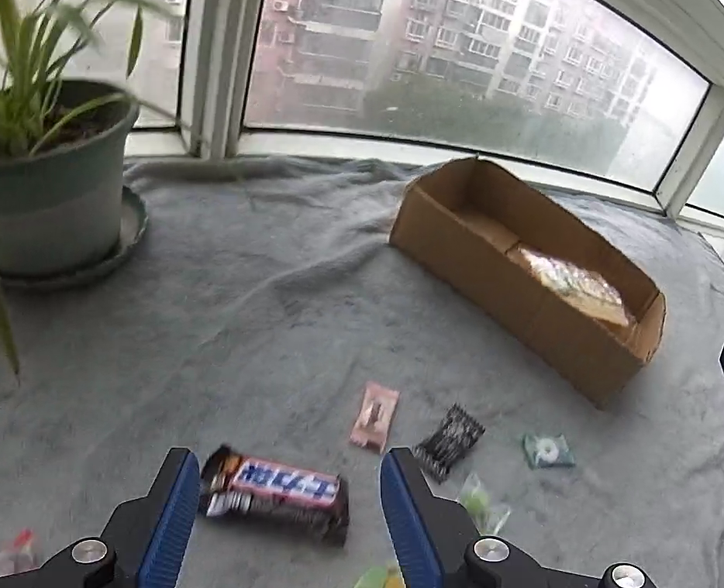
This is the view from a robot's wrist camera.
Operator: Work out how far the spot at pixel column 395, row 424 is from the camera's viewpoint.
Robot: Maybe 11.5 inches.
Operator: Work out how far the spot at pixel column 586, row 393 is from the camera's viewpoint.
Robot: Maybe 14.3 inches.
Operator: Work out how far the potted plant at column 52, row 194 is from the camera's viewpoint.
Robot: Maybe 9.3 inches.
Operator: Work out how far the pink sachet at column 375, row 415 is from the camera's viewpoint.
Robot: Maybe 11.3 inches.
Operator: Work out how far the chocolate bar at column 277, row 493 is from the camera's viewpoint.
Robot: Maybe 8.6 inches.
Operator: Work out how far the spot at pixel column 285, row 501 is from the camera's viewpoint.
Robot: Maybe 8.5 inches.
